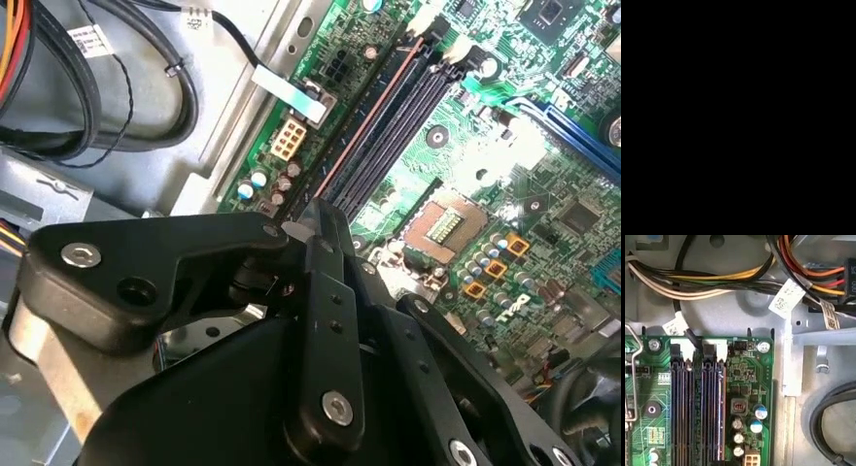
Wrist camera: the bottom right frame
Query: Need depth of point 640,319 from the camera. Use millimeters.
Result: About 218 mm from the camera.
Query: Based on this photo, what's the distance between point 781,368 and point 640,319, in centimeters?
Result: ~10.3 cm
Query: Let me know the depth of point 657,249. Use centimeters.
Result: 21.8 cm or so.
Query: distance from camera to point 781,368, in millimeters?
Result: Somewhere near 229 mm.
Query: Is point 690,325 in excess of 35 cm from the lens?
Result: No.
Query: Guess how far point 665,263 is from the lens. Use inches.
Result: It's 8.6 in away.
